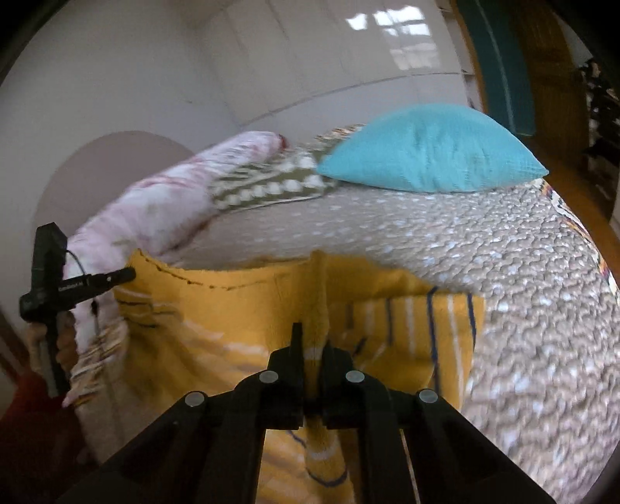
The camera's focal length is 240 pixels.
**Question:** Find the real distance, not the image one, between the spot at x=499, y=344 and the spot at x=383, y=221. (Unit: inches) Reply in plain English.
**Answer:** I'd say 10.3 in.

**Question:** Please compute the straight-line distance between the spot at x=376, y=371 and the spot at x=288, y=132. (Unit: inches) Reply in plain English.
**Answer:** Roughly 89.2 in in a straight line.

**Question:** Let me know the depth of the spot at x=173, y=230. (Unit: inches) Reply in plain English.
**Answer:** About 25.1 in from the camera.

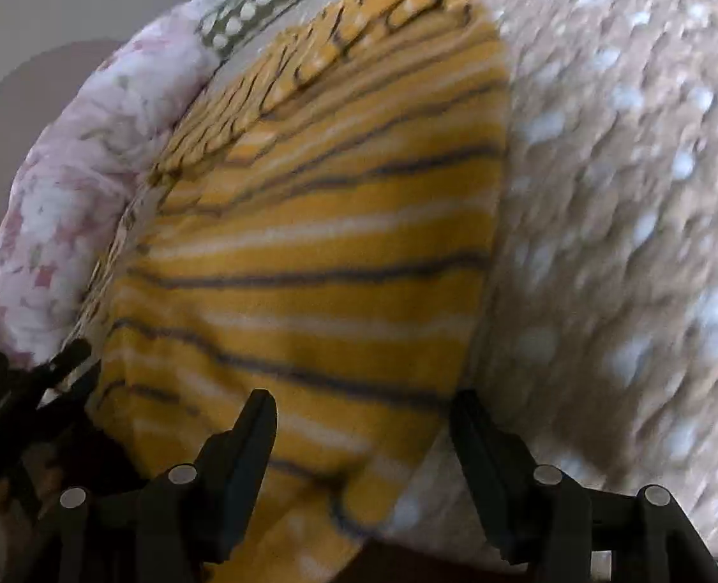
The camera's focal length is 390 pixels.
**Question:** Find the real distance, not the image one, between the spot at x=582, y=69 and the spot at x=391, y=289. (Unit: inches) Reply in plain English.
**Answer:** I'd say 4.9 in.

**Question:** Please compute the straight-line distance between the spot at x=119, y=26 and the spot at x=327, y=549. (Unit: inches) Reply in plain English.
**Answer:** Roughly 87.6 in in a straight line.

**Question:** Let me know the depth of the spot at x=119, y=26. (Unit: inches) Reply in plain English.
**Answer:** About 53.1 in from the camera.

